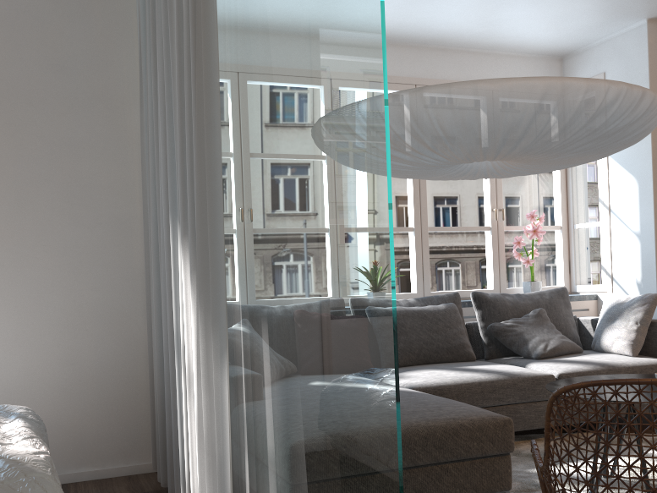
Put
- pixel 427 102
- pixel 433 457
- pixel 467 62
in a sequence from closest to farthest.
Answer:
1. pixel 427 102
2. pixel 433 457
3. pixel 467 62

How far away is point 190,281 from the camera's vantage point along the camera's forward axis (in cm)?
266

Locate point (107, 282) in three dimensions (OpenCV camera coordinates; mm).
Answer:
(-1167, 190, 3988)

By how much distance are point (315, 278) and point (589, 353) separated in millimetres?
3684

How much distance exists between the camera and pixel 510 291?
5980 millimetres

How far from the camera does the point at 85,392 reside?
3.92m

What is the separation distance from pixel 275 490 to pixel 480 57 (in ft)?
15.2

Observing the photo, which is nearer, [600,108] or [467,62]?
[600,108]

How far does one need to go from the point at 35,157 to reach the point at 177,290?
55.9 inches

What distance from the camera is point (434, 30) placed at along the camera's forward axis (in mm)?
5503

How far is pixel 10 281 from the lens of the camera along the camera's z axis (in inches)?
151

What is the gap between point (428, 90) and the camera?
2.59 metres

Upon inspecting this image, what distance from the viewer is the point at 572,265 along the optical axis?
6167mm

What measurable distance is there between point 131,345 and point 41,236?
0.73 meters

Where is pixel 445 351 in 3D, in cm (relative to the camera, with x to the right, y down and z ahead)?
(75, 67, 473)

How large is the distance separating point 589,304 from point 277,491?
4328mm

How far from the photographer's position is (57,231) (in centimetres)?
392

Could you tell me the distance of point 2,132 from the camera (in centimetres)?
386

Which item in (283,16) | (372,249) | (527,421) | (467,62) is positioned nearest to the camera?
(372,249)

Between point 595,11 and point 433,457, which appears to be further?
point 595,11

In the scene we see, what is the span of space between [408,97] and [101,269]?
2.10m

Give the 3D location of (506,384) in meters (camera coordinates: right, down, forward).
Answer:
(1.00, 0.78, 4.15)

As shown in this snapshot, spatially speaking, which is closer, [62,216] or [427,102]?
[427,102]
